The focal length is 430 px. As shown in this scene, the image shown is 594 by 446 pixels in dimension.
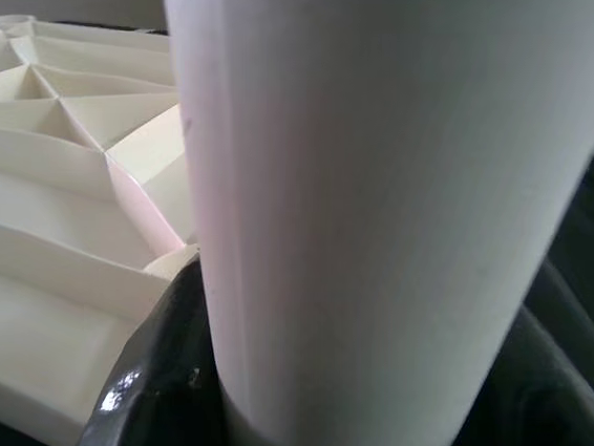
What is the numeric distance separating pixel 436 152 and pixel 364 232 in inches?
0.44

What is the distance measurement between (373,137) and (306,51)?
10 millimetres

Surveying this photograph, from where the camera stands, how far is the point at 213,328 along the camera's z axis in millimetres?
57

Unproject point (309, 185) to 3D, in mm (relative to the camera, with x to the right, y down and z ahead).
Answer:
(1, -4, 45)

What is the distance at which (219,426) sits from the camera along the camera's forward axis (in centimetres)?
6.2

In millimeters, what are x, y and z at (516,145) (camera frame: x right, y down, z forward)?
(22, -8, 43)

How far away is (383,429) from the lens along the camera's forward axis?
0.177 feet

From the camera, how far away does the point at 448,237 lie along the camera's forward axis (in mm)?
48

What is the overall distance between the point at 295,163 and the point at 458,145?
1.6 cm

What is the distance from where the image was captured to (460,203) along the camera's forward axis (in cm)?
4.6

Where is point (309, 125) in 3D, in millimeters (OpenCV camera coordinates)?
(1, -10, 42)

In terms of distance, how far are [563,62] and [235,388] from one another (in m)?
0.052

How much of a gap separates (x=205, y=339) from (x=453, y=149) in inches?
1.64

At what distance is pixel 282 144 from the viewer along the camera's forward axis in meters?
0.044

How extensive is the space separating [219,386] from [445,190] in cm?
4.1

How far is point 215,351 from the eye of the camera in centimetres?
5.9

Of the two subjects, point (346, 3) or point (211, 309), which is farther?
point (211, 309)

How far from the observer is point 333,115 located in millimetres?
41

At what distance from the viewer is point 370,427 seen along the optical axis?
5.4 cm
